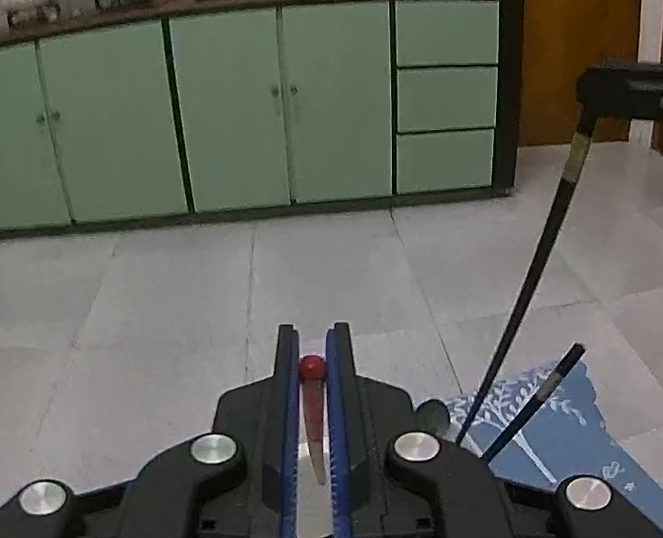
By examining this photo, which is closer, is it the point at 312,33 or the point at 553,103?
the point at 312,33

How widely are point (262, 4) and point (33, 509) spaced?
5.760 feet

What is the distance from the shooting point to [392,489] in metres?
0.079

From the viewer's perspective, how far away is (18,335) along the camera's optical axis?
4.746ft

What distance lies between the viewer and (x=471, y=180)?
1.994 metres

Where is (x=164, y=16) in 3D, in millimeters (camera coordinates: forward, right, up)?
(1574, -532, 793)

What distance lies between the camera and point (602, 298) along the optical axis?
150.3 cm

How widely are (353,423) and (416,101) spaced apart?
1.839 metres

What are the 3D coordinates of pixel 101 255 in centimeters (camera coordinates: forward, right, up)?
(183.8, -80.7, 3.5)

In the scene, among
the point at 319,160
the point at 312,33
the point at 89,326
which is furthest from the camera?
the point at 319,160

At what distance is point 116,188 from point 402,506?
1.992m

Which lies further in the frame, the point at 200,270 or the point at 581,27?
the point at 581,27

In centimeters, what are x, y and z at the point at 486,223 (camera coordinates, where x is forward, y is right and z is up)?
(190.7, 54.8, 15.3)

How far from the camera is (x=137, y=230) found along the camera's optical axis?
1.979m

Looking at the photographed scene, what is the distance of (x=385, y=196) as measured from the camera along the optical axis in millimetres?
1999

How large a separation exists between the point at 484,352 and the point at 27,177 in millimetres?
1669

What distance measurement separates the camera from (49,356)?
1375 millimetres

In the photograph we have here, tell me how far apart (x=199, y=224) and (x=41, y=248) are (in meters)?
0.623

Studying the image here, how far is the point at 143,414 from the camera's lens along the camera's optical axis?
1.214 meters

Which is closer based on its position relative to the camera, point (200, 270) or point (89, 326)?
point (89, 326)

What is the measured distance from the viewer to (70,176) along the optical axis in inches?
72.35

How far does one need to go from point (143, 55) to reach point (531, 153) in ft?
5.783

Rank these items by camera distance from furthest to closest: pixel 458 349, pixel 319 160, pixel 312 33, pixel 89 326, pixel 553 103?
1. pixel 553 103
2. pixel 319 160
3. pixel 312 33
4. pixel 89 326
5. pixel 458 349
